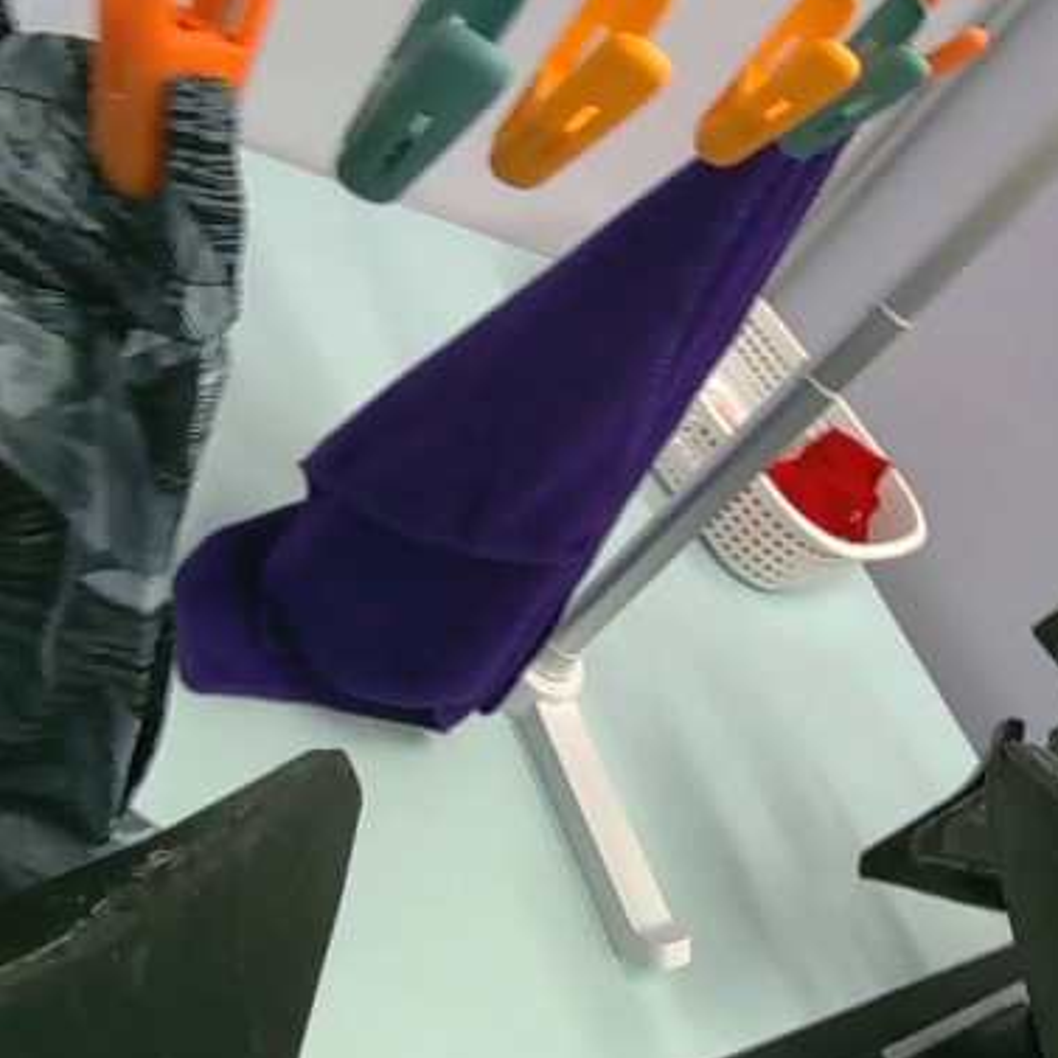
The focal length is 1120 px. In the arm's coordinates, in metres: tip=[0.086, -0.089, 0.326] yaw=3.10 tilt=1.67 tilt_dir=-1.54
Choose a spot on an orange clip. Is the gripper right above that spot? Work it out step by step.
Orange clip: pixel (155, 37)
Where the gripper would land: below the image
Offset right in the image ≈ -0.096 m
Offset up in the image ≈ 0.102 m
Image right, in the arm's axes = (cos(yaw), sin(yaw)) = (cos(3.10), sin(3.10)) = (-0.999, 0.042)
Image up, in the arm's axes = (-sin(yaw), cos(yaw)) = (-0.042, -0.999)
Move = offset right * image right + offset up * image up = -0.096 * (-0.999, 0.042) + 0.102 * (-0.042, -0.999) = (0.092, -0.106) m
Goal = tip + move = (0.086, -0.089) + (0.092, -0.106) = (0.178, -0.195) m
Distance to move = sqrt(0.092^2 + (-0.106)^2) = 0.140 m
Lined up (within 0.02 m)? 0.140 >= 0.02, so no
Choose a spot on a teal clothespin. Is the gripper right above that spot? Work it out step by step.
Teal clothespin: pixel (442, 77)
Where the gripper would land: below the image
Offset right in the image ≈ -0.055 m
Offset up in the image ≈ 0.118 m
Image right, in the arm's axes = (cos(yaw), sin(yaw)) = (cos(3.10), sin(3.10)) = (-0.999, 0.042)
Image up, in the arm's axes = (-sin(yaw), cos(yaw)) = (-0.042, -0.999)
Move = offset right * image right + offset up * image up = -0.055 * (-0.999, 0.042) + 0.118 * (-0.042, -0.999) = (0.050, -0.120) m
Goal = tip + move = (0.086, -0.089) + (0.050, -0.120) = (0.136, -0.209) m
Distance to move = sqrt(0.050^2 + (-0.120)^2) = 0.130 m
Lined up (within 0.02 m)? 0.130 >= 0.02, so no
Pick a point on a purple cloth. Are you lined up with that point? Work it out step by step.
Purple cloth: pixel (399, 596)
Where the gripper would land: below the image
Offset right in the image ≈ 0.052 m
Offset up in the image ≈ 0.273 m
Image right, in the arm's axes = (cos(yaw), sin(yaw)) = (cos(3.10), sin(3.10)) = (-0.999, 0.042)
Image up, in the arm's axes = (-sin(yaw), cos(yaw)) = (-0.042, -0.999)
Move = offset right * image right + offset up * image up = 0.052 * (-0.999, 0.042) + 0.273 * (-0.042, -0.999) = (-0.063, -0.271) m
Goal = tip + move = (0.086, -0.089) + (-0.063, -0.271) = (0.023, -0.360) m
Distance to move = sqrt((-0.063)^2 + (-0.271)^2) = 0.278 m
Lined up (within 0.02 m)? 0.278 >= 0.02, so no
